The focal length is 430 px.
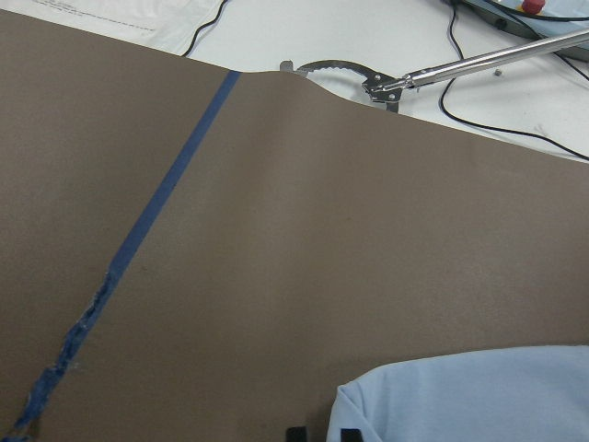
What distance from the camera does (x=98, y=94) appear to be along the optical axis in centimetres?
32.6

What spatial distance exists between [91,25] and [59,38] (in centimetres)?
21.9

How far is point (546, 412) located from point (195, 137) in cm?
27.4

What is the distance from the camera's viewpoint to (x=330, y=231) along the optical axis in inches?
10.88

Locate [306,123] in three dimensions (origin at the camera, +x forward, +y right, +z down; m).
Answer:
(0.331, 0.009, -0.077)

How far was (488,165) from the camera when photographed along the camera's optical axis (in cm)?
32.6

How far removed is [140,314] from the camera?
9.13 inches

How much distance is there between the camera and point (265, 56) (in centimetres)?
54.5

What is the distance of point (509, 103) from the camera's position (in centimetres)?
54.4

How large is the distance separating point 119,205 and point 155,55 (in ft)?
0.517

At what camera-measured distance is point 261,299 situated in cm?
24.4

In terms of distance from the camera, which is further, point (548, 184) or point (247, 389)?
point (548, 184)

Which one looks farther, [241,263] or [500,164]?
[500,164]

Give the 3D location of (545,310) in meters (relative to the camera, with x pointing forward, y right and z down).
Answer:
(0.260, 0.152, 0.053)

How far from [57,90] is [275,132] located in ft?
0.553

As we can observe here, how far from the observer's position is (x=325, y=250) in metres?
0.268

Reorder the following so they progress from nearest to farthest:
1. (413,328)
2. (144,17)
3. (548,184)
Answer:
(413,328), (548,184), (144,17)

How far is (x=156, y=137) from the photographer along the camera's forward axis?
30.7 cm

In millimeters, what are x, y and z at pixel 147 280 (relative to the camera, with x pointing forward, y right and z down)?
(244, -84, 32)

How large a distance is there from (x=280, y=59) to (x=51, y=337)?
0.435 m

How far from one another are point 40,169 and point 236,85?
0.157 m

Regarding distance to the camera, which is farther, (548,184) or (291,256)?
(548,184)

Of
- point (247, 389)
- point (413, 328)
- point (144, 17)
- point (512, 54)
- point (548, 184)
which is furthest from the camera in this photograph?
point (144, 17)
